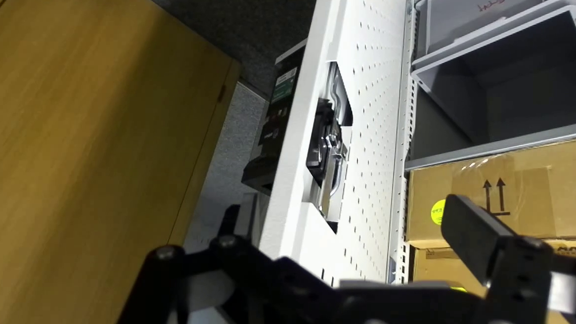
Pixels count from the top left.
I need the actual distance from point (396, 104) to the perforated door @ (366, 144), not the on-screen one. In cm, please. Around 44.8 cm.
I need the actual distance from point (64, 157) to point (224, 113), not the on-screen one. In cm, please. Around 71.3 cm.
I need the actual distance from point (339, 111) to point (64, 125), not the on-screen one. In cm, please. Around 118.9 cm.
